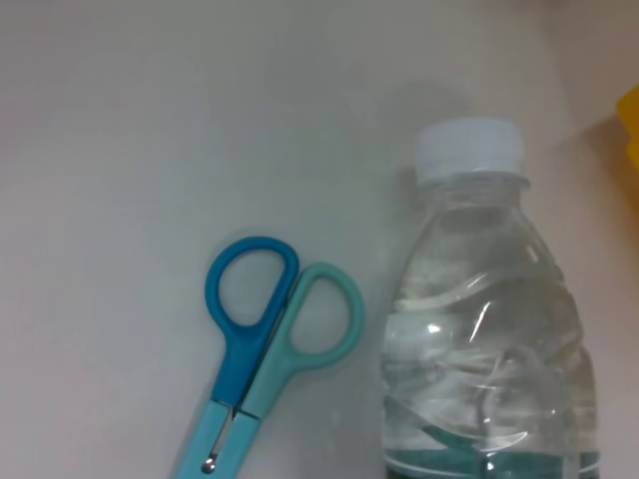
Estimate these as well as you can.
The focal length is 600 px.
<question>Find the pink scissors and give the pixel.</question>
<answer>No pink scissors visible</answer>
